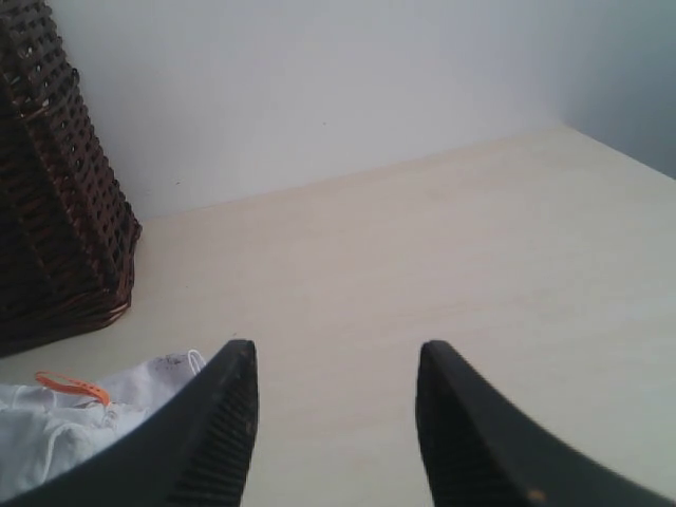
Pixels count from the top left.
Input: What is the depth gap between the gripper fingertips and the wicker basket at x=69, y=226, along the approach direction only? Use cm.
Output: 34.8 cm
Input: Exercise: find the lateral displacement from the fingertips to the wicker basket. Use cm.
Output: 23.8 cm left
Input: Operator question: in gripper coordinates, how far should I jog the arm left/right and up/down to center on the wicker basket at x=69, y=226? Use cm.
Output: 23.8 cm left and 8.5 cm down
